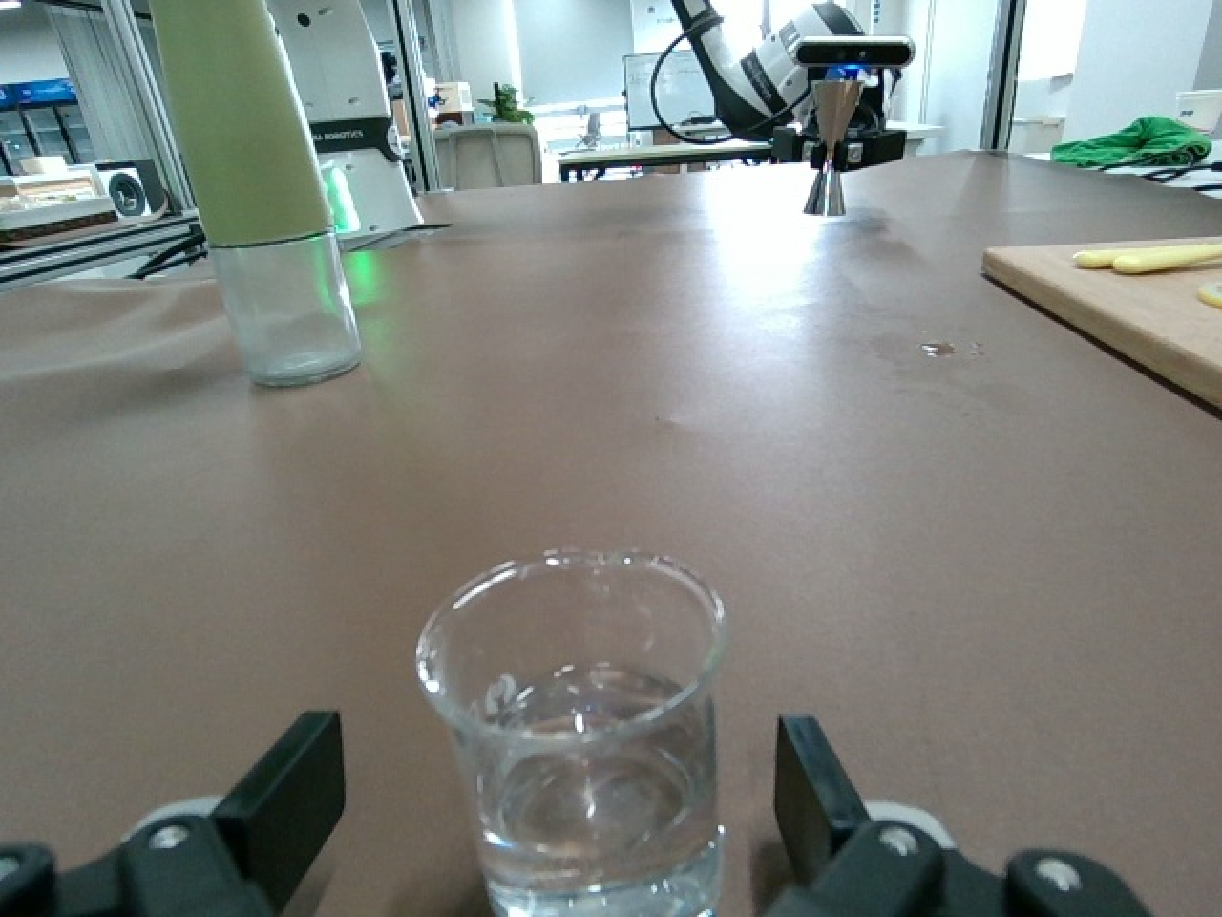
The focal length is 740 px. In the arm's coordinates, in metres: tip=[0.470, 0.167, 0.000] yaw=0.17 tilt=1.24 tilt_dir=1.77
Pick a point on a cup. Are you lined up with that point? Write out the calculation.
Cup: at (566, 667)
Spot straight below the gripper: (572, 761)
Gap right in the image: about -0.003 m
Gap up in the image: about 0.030 m
Image right, in the arm's axes = (cos(yaw), sin(yaw)) = (cos(0.17), sin(0.17)) = (0.986, 0.169)
Image up, in the arm's axes = (-sin(yaw), cos(yaw)) = (-0.169, 0.986)
Move = gap right * image right + gap up * image up = -0.003 * (0.986, 0.169) + 0.030 * (-0.169, 0.986) = (-0.008, 0.029) m
Goal = tip + move = (0.470, 0.167) + (-0.008, 0.029) = (0.462, 0.196) m
Length of the move = sqrt((-0.008)^2 + 0.029^2) = 0.030 m
Lined up (within 0.02 m)? 0.030 >= 0.02, so no
